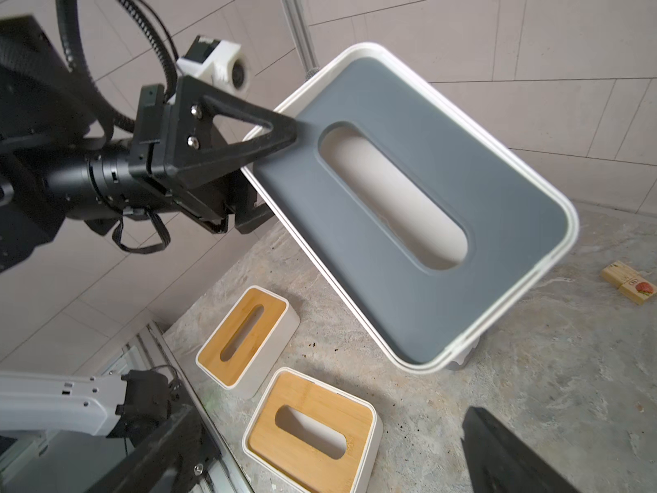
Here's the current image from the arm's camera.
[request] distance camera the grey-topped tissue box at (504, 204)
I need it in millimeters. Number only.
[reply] 166
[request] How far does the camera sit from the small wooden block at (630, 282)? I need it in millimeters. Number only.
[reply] 408
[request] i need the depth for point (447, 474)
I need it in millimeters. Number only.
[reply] 343
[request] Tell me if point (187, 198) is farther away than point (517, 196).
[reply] Yes
